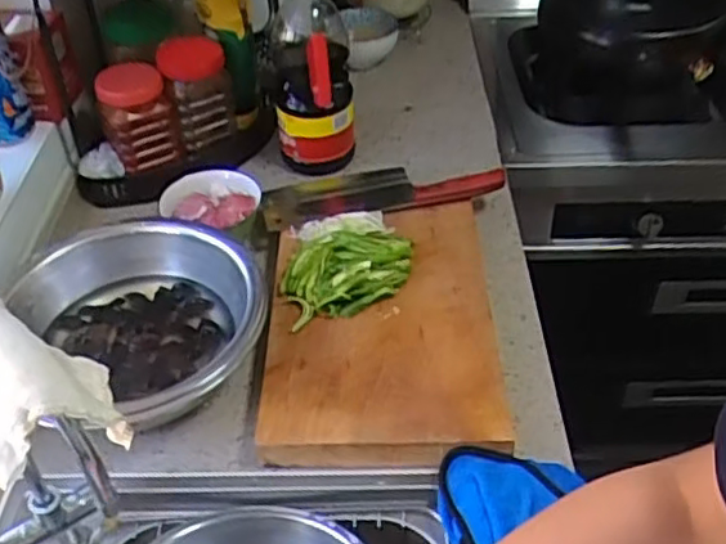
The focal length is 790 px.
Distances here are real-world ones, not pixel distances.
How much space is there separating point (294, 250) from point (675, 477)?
22.05 inches

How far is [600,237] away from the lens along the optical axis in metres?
1.226

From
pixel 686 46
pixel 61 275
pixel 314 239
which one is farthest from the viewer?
pixel 686 46

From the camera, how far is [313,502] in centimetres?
73.5

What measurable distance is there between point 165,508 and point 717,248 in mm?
935

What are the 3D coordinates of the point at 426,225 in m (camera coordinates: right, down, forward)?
(0.078, -0.056, 0.956)

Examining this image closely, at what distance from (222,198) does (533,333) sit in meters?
0.411

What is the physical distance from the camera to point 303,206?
106.2 cm

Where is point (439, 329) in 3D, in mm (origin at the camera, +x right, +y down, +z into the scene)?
(81, 61, 831)

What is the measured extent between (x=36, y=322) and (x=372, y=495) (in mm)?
409

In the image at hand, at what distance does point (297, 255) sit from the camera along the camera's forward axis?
0.887 meters

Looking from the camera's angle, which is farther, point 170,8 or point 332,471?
point 170,8

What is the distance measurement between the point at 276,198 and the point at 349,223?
0.552ft

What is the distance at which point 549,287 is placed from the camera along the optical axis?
4.304ft

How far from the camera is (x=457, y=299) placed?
859 mm

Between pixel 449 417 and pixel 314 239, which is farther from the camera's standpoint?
pixel 314 239

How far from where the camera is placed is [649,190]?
1.162m

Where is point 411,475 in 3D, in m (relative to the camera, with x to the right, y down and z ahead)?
(0.046, 0.193, 0.744)

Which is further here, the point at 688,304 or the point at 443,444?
the point at 688,304

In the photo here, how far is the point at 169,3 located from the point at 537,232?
63.9 centimetres

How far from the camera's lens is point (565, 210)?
1193 mm

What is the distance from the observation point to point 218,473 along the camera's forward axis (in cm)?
75.2

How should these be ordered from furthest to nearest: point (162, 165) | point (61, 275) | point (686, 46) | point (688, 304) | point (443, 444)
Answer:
point (688, 304) → point (686, 46) → point (162, 165) → point (61, 275) → point (443, 444)
